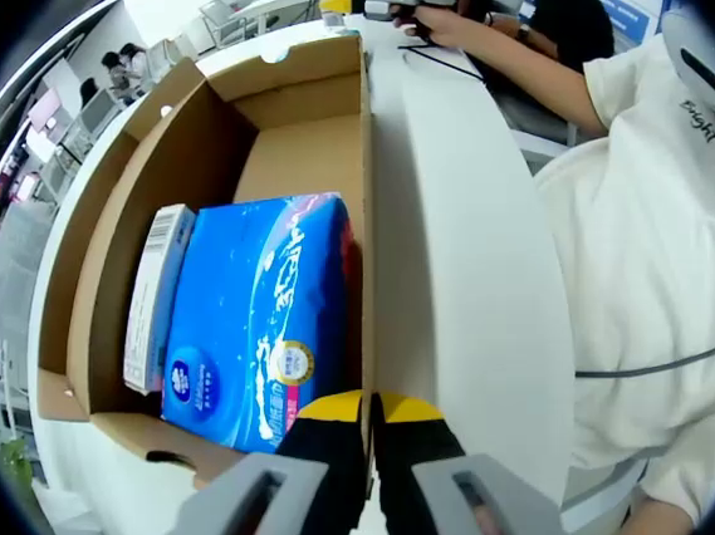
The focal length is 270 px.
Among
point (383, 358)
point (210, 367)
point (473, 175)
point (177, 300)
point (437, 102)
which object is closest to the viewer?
point (210, 367)

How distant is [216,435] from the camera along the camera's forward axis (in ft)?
0.31

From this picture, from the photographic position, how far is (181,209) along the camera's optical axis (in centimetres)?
14.0

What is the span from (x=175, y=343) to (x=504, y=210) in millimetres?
243

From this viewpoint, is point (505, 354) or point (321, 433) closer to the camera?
point (321, 433)

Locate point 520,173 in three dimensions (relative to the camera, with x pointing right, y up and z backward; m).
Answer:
(0.147, 0.087, -0.197)

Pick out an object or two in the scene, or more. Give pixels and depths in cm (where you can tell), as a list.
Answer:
- open cardboard shoe box [215,136]: 20.5 cm
- slim white carton [155,294]: 11.9 cm
- blue soft tissue pack [263,312]: 11.4 cm
- white shirt [647,224]

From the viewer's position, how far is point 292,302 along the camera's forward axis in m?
0.12

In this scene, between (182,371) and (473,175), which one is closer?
(182,371)

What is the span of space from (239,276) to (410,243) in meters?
0.12

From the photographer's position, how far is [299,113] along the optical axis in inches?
9.31

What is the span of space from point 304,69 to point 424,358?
0.25 metres

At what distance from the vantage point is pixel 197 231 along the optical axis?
144mm

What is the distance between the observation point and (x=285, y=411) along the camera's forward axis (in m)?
0.10

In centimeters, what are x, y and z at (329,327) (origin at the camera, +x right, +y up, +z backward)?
(-1.3, -2.8, -12.1)

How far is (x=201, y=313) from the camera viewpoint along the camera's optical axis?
11.9cm

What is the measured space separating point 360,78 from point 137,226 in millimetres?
217

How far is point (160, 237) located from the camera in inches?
5.26
